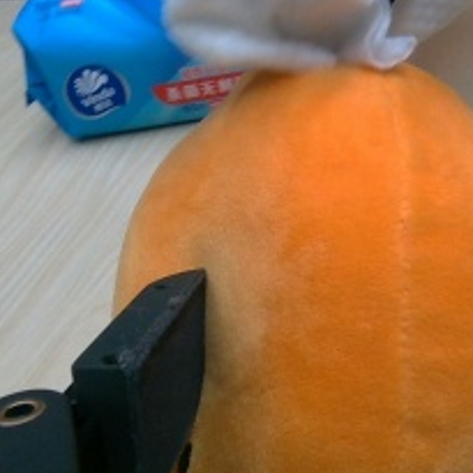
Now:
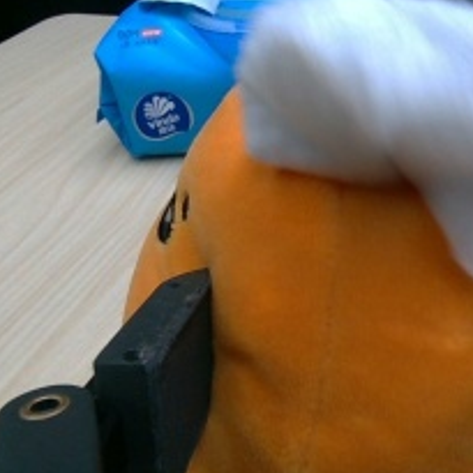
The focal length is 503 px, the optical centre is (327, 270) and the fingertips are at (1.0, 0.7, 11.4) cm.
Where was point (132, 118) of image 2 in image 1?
[64, 97]
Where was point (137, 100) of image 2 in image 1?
[66, 77]
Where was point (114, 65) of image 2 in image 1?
[36, 41]
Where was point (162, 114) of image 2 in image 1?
[95, 89]
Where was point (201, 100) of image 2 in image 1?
[136, 69]
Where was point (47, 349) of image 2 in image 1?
out of view
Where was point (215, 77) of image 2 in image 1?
[146, 42]
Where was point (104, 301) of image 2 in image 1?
[54, 288]
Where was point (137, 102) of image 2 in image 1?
[67, 79]
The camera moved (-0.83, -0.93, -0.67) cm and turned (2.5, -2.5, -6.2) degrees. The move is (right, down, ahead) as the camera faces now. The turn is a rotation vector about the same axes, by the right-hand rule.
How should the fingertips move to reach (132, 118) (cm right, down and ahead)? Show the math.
Same point in image 1: (64, 97)
Lens distortion: small
Corrected for the turn = (64, 97) rotated by (-2.5, 2.5, 6.2) degrees = (113, 99)
Disparity in x = 113 - 132 = -19 px
Pixels from centre = 113 - 327 = -214 px
Depth = (focal length * move right - pixels from centre * move ahead) / disparity = (503 * (-0.83) - (-214) * (-0.67)) / (-19) = (-417.49 - 143.38) / (-19) = -560.87 / (-19) = 29.5 cm
Right of the camera = (x - centre x) * depth / focal length = (132 - 327) * 29.5 / 503 = -11.4 cm
Down from the camera = (y - centre y) * depth / focal length = (118 - 270) * 29.5 / 503 = -8.9 cm
From the fingertips = (right, down, depth) - fingertips = (-11.4, -8.9, 29.5) - (1.0, 0.7, 11.4) = (-12.4, -9.6, 18.1) cm
Is that point where the fingertips would close? no
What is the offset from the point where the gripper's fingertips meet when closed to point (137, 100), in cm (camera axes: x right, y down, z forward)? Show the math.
Same point in image 1: (66, 77)
Lens distortion: small
Corrected for the turn = (66, 77) rotated by (-2.5, 2.5, 6.2) degrees = (117, 81)
Disparity in x = 117 - 137 = -20 px
Pixels from centre = 117 - 327 = -210 px
Depth = (focal length * move right - pixels from centre * move ahead) / disparity = (503 * (-0.83) - (-210) * (-0.67)) / (-20) = (-417.49 - 140.7) / (-20) = -558.19 / (-20) = 27.9 cm
Right of the camera: about -10.7 cm
Down from the camera: about -9.5 cm
From the fingertips = (right, down, depth) - fingertips = (-10.7, -9.5, 27.9) - (1.0, 0.7, 11.4) = (-11.7, -10.2, 16.5) cm
Is that point where the fingertips would close? no
